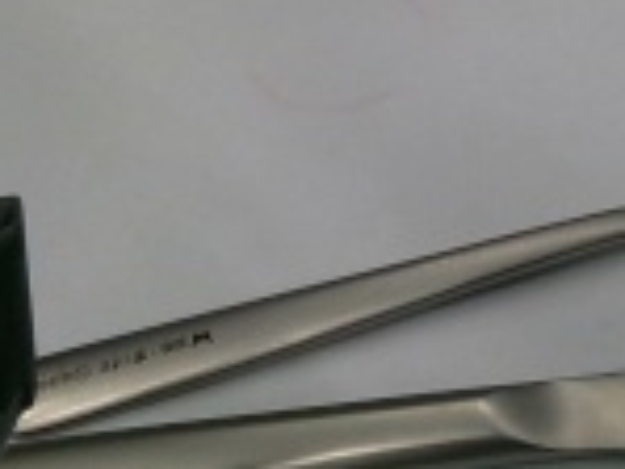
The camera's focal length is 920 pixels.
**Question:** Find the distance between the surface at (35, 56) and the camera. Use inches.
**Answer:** about 8.2 inches

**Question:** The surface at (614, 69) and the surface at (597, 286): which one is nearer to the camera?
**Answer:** the surface at (597, 286)

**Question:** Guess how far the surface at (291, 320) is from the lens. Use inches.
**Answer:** about 6.1 inches

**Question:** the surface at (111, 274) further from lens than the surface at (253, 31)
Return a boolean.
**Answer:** false

